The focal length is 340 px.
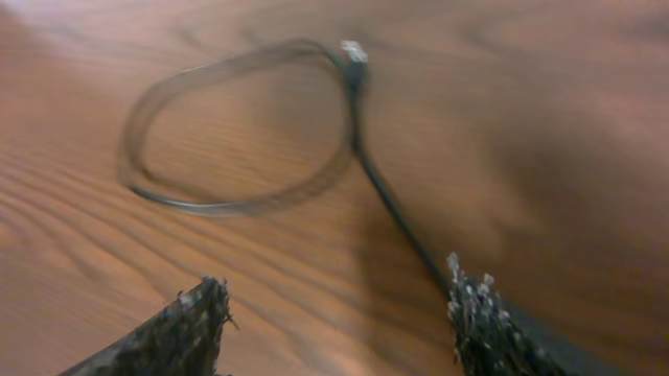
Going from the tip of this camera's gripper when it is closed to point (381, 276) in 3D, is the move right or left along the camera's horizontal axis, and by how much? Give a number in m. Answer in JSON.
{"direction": "right", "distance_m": 0.027}

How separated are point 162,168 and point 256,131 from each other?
0.080 meters

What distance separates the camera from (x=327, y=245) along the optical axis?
197mm

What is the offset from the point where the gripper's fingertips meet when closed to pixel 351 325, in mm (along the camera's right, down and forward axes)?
(11, 37, 79)

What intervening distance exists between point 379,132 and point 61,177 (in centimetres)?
27.2

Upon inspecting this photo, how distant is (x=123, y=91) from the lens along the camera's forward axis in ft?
1.072

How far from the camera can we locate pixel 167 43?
348 millimetres

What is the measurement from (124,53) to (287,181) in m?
0.271

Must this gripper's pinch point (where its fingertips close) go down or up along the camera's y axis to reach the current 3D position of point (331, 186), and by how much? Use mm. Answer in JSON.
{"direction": "up", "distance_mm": 35}

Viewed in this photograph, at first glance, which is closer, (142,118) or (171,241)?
(171,241)

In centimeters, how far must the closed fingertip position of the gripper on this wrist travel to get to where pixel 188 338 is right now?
3.7

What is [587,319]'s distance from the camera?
15.0 centimetres

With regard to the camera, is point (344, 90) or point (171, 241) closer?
point (171, 241)

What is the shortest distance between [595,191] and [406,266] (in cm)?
10.6

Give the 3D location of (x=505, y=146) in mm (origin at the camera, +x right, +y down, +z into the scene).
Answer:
(103, -24, 200)

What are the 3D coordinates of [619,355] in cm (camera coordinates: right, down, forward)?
(12.1, 7.1, 14.1)

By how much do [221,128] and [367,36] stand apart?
0.141 meters

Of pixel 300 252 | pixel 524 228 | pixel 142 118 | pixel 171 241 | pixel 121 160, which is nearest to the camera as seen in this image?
pixel 524 228

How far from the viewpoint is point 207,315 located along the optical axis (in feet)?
0.273

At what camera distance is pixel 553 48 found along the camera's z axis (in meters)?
0.226

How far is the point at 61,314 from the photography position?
0.220 m

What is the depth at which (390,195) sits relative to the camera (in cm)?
20.3

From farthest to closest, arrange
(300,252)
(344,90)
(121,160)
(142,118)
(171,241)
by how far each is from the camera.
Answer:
(142,118), (121,160), (344,90), (171,241), (300,252)

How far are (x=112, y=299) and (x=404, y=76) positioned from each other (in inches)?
9.77

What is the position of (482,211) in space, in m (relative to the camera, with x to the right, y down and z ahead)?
(0.083, 0.014, 0.185)

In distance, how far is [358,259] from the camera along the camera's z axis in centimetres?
18.9

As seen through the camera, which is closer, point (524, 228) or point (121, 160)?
point (524, 228)
